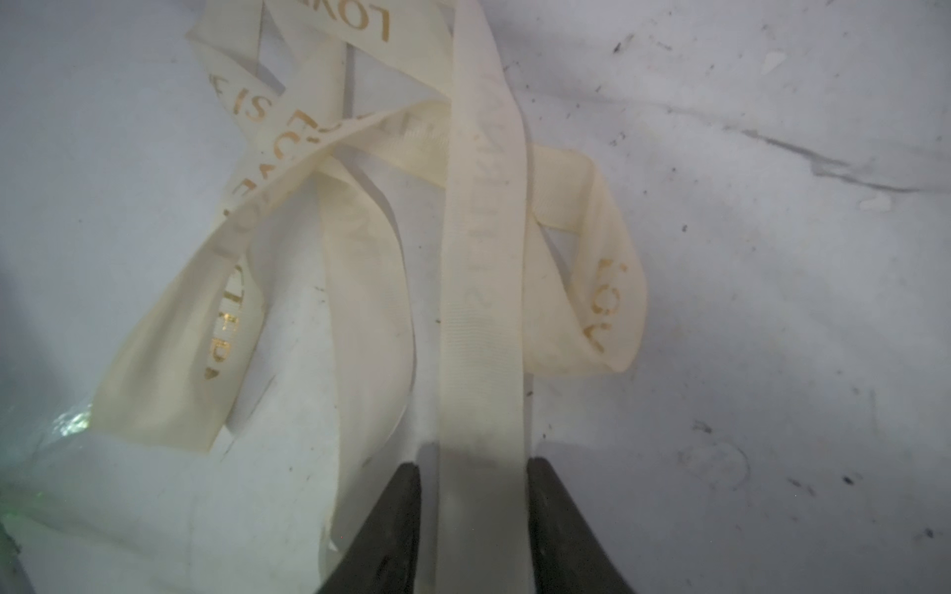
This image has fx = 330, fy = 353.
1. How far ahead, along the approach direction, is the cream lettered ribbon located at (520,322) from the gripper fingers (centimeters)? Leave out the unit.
2.3
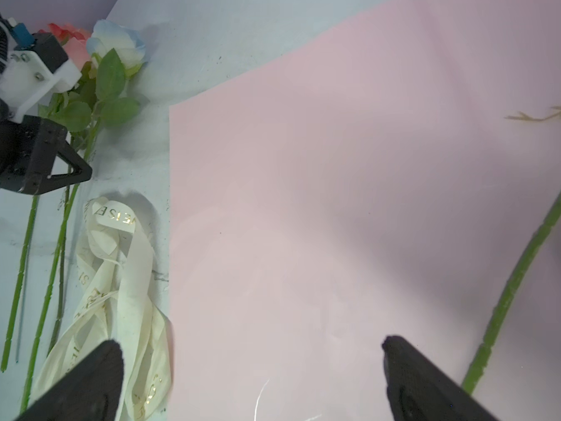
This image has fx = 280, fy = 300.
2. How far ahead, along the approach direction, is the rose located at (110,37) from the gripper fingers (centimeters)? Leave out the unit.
33.2
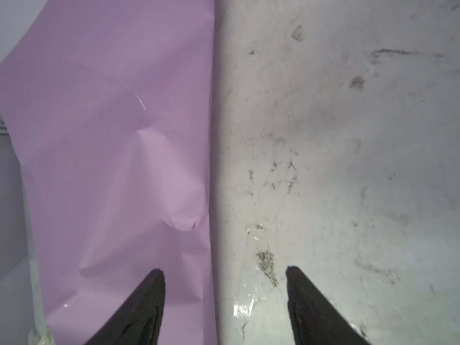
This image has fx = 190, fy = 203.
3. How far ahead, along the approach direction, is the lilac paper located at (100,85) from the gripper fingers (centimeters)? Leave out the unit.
14.6
